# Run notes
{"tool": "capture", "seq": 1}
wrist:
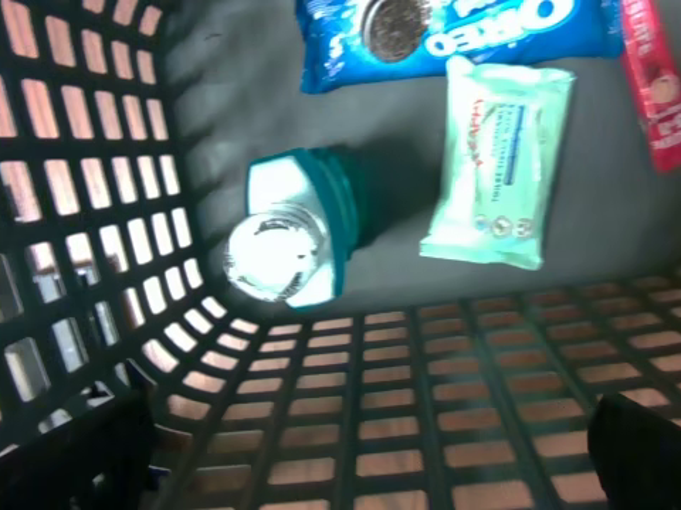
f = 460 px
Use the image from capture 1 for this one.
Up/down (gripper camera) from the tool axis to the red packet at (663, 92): up
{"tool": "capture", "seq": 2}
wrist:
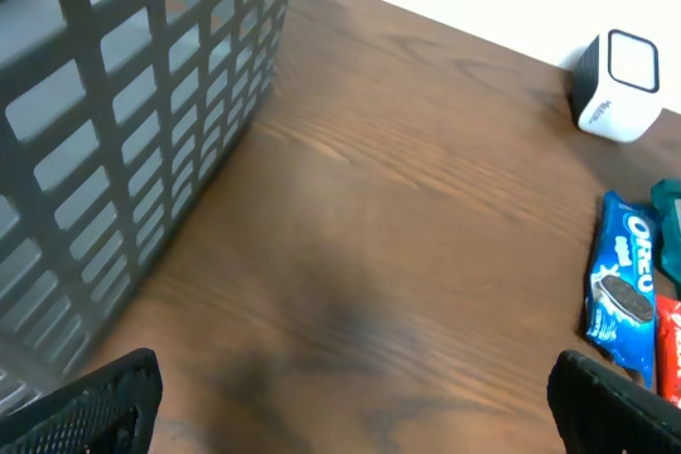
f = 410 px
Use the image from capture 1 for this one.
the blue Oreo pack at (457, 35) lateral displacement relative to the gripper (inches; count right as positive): +2.2
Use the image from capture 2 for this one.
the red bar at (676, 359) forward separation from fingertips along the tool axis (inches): 7.2
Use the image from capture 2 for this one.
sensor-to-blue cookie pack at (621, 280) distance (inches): 14.1
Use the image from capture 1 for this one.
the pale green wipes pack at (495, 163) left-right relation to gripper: right
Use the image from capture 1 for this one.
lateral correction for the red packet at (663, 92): right
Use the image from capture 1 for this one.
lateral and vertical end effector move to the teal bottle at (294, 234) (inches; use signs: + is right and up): -1.1, +0.0
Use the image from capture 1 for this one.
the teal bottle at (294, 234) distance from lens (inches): 7.1
